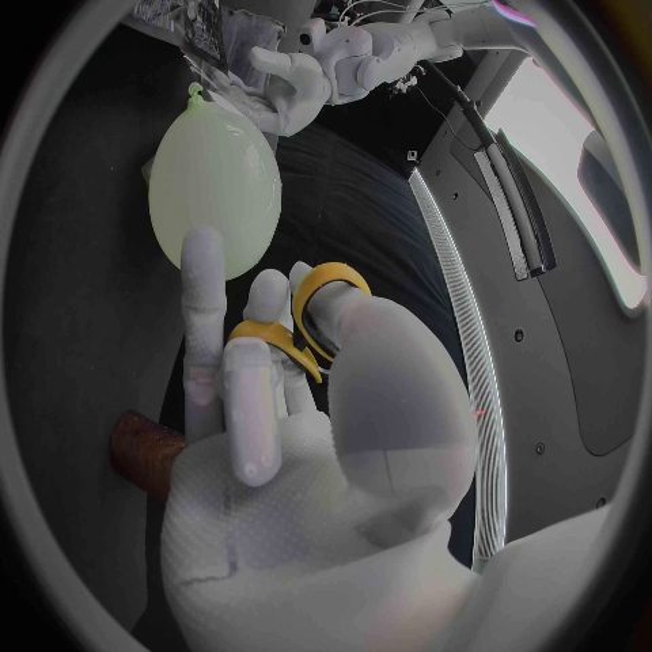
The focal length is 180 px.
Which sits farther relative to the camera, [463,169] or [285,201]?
[463,169]

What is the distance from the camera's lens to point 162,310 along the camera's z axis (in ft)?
0.728

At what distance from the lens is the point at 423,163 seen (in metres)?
2.011

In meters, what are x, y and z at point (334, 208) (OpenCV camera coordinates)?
(0.100, -0.670, 1.206)

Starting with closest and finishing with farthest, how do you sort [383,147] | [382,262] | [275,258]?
[275,258], [382,262], [383,147]

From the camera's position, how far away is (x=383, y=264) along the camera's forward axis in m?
1.194

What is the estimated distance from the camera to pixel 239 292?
72.1 cm

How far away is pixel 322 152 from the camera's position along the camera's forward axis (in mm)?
1520

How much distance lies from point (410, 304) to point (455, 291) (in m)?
0.627

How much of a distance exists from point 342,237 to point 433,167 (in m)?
1.952

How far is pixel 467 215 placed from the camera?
1314 millimetres

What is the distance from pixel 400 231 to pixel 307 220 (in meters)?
0.916

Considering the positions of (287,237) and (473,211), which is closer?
(287,237)

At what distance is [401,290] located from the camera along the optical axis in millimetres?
1177

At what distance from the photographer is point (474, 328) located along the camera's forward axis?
1140 millimetres

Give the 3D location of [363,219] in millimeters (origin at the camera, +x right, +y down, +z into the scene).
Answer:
(328, -655, 1301)

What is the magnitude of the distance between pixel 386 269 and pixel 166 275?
1.214m

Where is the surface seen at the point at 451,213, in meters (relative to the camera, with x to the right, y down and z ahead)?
(1.385, -0.944, 1.505)

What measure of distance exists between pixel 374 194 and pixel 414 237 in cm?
51.4

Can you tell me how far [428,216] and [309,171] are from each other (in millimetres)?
1451

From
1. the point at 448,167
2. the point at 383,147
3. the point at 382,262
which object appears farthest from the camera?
the point at 383,147

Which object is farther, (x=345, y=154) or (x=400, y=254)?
(x=345, y=154)

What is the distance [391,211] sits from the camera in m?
1.571
